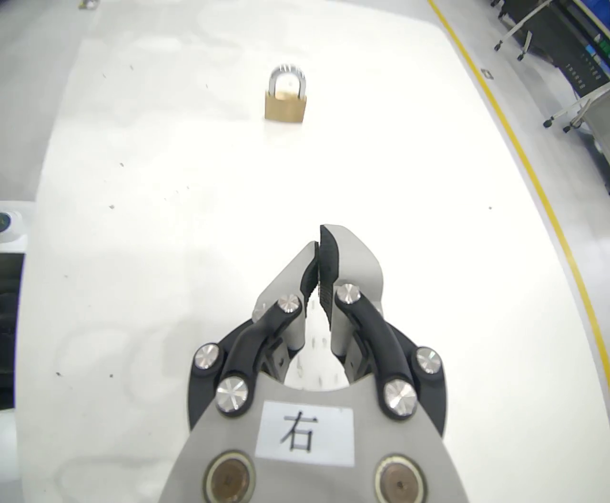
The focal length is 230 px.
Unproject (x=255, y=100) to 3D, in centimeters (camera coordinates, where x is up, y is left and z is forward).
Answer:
(17.6, 7.3, 27.9)

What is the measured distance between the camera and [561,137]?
1853mm

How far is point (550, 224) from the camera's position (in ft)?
4.689

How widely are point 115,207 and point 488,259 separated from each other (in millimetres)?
406

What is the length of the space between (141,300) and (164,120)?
199 mm

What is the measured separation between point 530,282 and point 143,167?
45.9cm

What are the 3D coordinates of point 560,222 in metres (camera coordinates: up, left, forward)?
(0.122, -1.647, 1.458)

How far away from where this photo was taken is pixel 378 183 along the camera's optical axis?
0.273m

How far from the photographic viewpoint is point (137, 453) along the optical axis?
0.147m

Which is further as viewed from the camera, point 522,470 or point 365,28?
point 365,28

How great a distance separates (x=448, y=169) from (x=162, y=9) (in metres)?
0.495

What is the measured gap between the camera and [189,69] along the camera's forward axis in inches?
10.97

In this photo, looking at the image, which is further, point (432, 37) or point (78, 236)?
point (432, 37)

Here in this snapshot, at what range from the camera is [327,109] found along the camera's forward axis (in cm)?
29.8

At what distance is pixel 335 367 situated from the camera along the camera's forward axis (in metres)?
0.194

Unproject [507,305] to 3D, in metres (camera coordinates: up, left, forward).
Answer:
(-0.073, -0.218, 0.253)

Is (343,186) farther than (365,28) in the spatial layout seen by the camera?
No

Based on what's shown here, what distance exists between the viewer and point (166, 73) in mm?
270

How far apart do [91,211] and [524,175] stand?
2182 mm

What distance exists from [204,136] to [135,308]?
18.8 cm

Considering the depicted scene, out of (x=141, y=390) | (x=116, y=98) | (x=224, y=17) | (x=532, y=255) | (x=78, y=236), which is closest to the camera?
(x=141, y=390)

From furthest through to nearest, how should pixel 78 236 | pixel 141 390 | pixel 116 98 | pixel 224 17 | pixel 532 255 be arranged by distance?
pixel 224 17
pixel 532 255
pixel 116 98
pixel 78 236
pixel 141 390

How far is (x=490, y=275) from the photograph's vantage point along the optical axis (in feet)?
0.859
